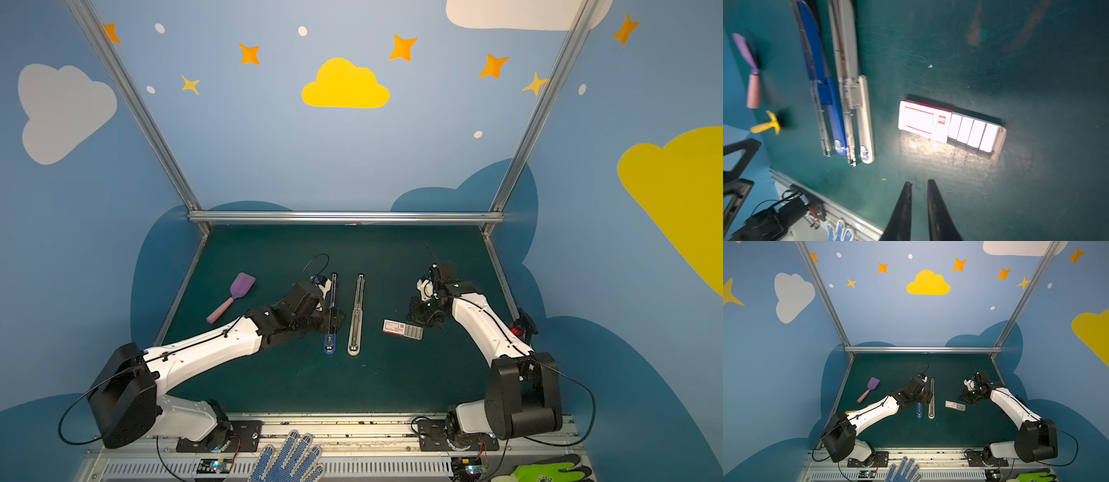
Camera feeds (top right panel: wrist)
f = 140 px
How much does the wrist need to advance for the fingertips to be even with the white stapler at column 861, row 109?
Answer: 13.9 centimetres
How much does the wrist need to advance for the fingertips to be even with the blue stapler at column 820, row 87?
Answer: 17.1 centimetres
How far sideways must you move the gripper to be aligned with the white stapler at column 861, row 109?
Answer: left: 9.0 centimetres
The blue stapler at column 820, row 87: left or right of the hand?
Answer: left
